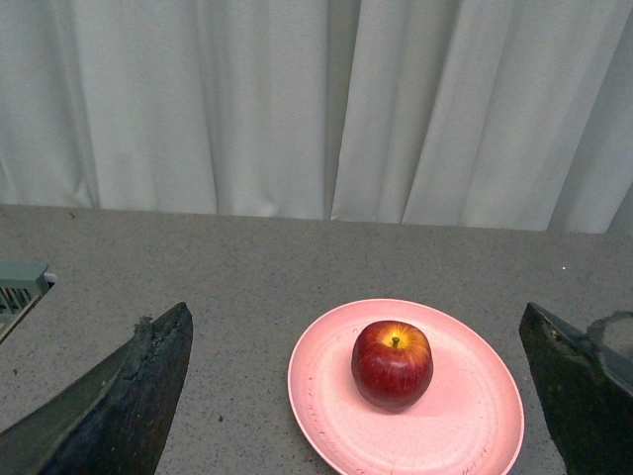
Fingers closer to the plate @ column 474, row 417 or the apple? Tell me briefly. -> The nearer one: the apple.
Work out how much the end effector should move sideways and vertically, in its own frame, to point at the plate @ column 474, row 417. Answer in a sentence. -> Move the gripper 14.4 cm to the right and 27.0 cm down.
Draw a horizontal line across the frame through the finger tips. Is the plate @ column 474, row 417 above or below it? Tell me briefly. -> In the frame, the plate @ column 474, row 417 is below the finger tips.
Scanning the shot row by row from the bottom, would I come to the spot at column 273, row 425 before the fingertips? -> Yes.
